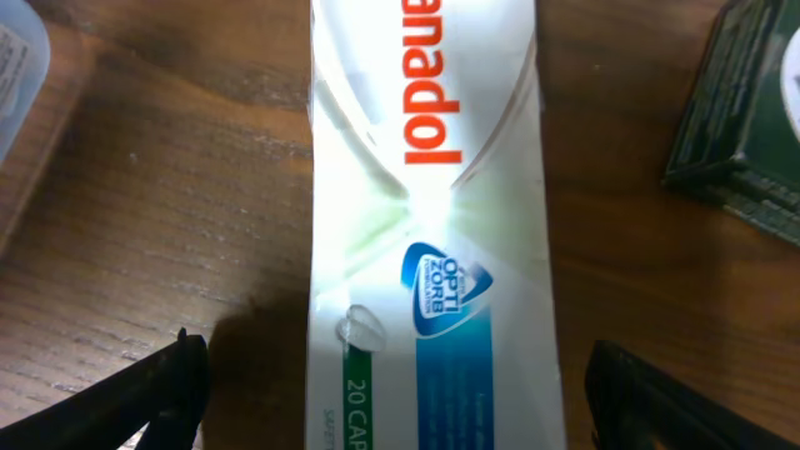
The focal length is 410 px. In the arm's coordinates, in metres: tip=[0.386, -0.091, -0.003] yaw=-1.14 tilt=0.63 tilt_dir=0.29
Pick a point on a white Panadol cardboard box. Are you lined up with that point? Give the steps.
White Panadol cardboard box: at (434, 379)
Spot straight below the gripper: (395, 372)
Gap right in the image ≈ 0.005 m
Gap up in the image ≈ 0.002 m
Image right, in the arm's axes = (cos(yaw), sin(yaw)) = (cos(-1.14), sin(-1.14)) = (0.418, -0.909)
Image up, in the arm's axes = (-sin(yaw), cos(yaw)) = (0.909, 0.418)
Move = gap right × image right + gap up × image up = 0.005 × (0.418, -0.909) + 0.002 × (0.909, 0.418) = (0.004, -0.004) m
Target = tip + move = (0.386, -0.091) + (0.004, -0.004) = (0.390, -0.095) m
Distance to move = √(0.004² + (-0.004)²) = 0.006 m
Lined up (within 0.02 m)? 0.006 < 0.02, so yes
